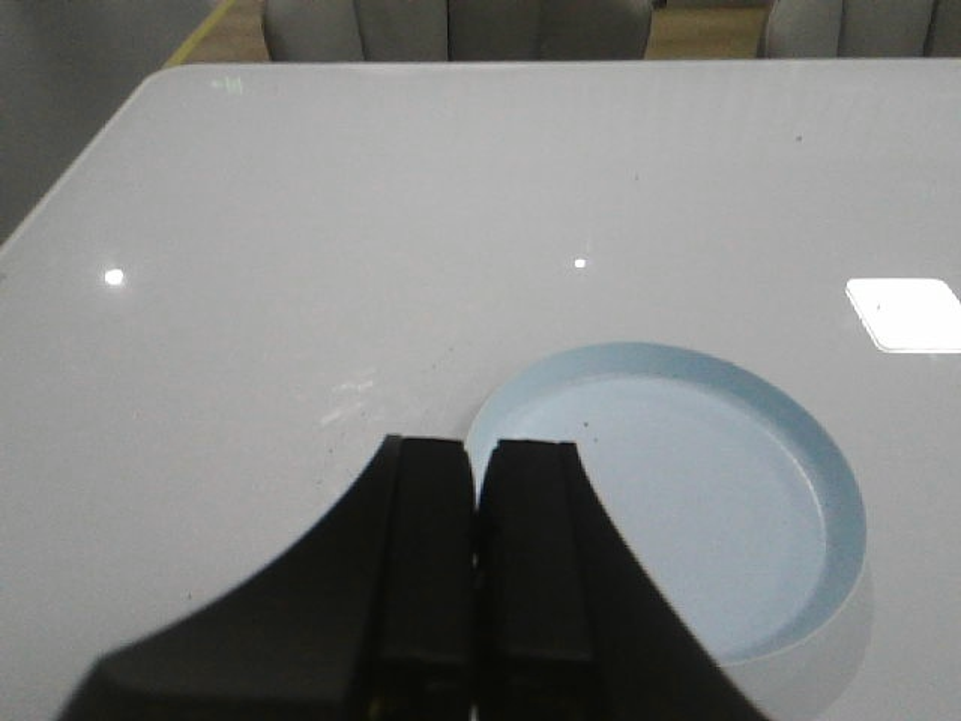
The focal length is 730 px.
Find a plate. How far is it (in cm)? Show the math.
Location: (729, 491)
Edges: (535, 364), (845, 598)
Size in the image = √((845 - 535)² + (598 - 364)²) = 388 px
Physical size ≈ 18.8 cm
Depth = focal length × physical size / size in the image = 730 × 18.8 / 388 = 35.4 cm
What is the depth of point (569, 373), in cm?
42.6
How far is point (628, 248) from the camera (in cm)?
52.8
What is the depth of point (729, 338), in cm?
45.4
